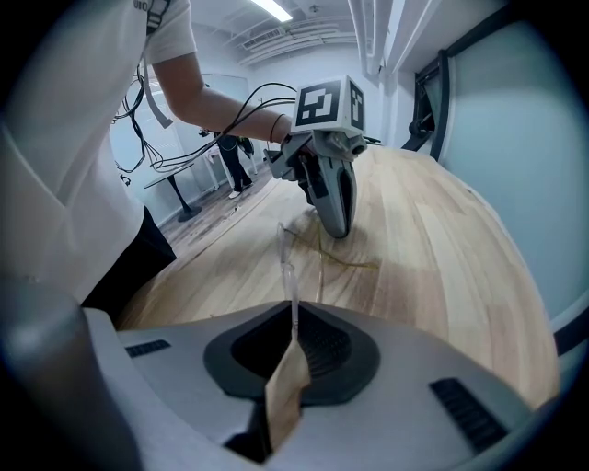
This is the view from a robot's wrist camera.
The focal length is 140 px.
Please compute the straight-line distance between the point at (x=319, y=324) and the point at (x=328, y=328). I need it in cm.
0.9 cm.
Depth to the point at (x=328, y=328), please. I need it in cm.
6.6 cm.
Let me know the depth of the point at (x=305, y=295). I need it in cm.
14.0 cm.
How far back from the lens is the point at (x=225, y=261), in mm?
184 mm.
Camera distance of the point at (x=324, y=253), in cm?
18.0 cm.
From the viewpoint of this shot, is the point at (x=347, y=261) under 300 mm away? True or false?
True.
